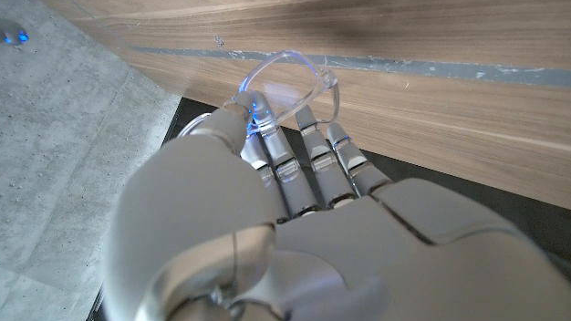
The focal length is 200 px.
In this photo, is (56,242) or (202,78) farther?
(56,242)

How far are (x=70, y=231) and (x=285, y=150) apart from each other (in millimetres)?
1007

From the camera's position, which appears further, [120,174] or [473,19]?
[120,174]

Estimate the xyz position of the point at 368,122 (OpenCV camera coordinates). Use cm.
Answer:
(14.2, -5.9, 35.3)

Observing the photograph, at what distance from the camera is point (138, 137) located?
0.81m

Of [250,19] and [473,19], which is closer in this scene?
[473,19]

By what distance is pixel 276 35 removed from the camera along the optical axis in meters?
0.26

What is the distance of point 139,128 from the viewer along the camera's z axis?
2.641 feet

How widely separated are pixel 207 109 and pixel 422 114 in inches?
28.41

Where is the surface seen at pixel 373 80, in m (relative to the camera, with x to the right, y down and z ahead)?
(0.110, -0.092, 0.260)

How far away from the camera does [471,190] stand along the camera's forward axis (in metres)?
0.37

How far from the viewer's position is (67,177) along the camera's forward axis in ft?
2.22

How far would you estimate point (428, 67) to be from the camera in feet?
0.69

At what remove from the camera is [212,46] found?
0.36 m

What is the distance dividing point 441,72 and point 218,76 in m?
0.41

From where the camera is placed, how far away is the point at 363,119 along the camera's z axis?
0.35 m

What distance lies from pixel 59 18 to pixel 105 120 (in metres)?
0.28
